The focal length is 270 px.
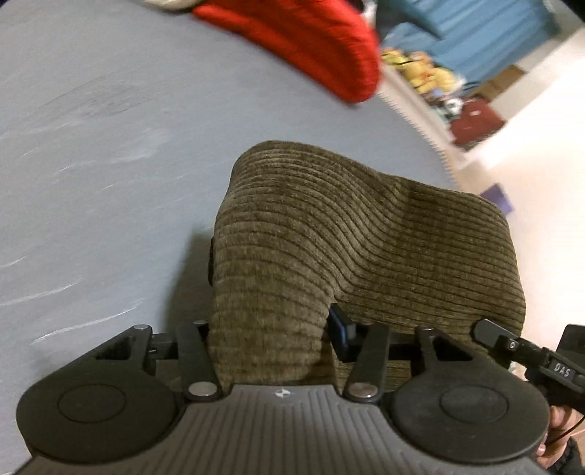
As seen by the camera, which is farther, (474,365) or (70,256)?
(70,256)

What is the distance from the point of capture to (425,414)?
49mm

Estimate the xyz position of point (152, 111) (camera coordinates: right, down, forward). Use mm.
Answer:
(-174, -178, 302)

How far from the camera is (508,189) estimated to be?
1.257 m

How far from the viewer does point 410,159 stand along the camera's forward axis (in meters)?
0.933

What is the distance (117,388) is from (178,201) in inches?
9.37

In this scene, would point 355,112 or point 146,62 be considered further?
point 355,112

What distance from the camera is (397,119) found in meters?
1.206

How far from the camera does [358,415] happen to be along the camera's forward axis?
5.3 centimetres

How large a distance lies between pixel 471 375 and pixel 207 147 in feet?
1.162

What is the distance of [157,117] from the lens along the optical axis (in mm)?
303

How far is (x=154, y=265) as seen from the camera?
8.71 inches

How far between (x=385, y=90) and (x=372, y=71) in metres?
0.687

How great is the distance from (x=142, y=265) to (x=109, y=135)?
16.5 centimetres

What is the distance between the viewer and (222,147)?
347 mm

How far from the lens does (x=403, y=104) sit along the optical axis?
119.1 cm

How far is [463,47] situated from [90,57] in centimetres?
225.4

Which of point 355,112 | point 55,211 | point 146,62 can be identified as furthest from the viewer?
point 355,112

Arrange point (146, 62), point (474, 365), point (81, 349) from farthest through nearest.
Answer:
1. point (146, 62)
2. point (81, 349)
3. point (474, 365)

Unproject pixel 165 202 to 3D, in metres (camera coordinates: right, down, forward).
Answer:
(-0.119, -0.044, 0.257)

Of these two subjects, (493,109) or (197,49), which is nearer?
(197,49)

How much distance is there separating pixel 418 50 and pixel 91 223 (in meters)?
2.077

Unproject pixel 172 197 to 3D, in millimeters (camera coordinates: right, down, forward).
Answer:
(-116, -49, 265)
